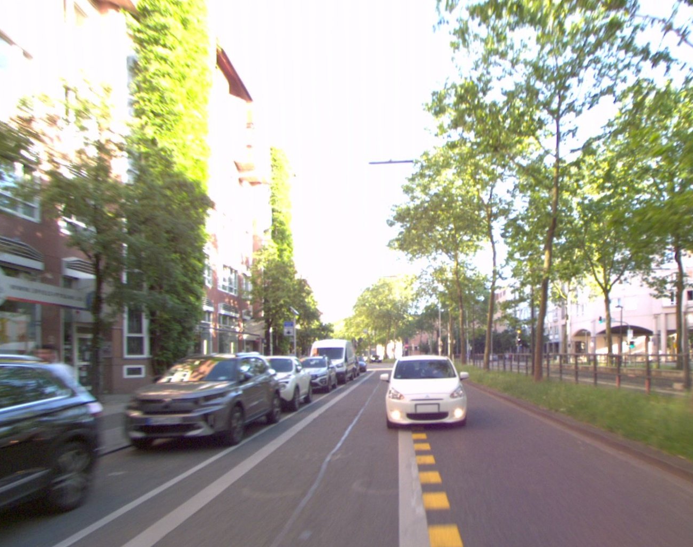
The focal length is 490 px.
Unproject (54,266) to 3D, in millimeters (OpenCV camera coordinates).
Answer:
(-9801, -10, 19292)

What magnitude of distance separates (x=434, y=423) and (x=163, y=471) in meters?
4.94

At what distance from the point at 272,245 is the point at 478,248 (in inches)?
637

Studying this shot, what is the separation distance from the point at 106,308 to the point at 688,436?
16.5 meters

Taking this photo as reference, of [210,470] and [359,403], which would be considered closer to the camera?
[210,470]

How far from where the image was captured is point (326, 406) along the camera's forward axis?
1545 centimetres

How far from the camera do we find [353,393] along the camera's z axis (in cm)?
2004

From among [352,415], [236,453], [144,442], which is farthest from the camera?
[352,415]

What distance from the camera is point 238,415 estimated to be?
9056mm

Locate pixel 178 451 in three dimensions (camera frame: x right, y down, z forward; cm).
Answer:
(-299, 327, 918)

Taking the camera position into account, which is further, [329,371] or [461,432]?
[329,371]

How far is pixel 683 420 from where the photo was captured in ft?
20.6

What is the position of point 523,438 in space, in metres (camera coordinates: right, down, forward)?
(3.22, 2.97, 8.10)

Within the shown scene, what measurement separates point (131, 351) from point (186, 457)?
562 inches

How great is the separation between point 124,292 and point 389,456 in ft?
44.4

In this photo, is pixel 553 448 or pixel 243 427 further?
pixel 243 427

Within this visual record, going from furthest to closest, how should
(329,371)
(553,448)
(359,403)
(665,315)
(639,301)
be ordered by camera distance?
(639,301) → (665,315) → (329,371) → (359,403) → (553,448)

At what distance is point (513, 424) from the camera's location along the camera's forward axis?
9711 mm

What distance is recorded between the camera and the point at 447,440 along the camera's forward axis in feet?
28.1

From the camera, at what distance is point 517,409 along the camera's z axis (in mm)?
12069

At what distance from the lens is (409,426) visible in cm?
894

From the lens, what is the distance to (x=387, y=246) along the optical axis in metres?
50.0

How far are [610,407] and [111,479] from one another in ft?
27.8
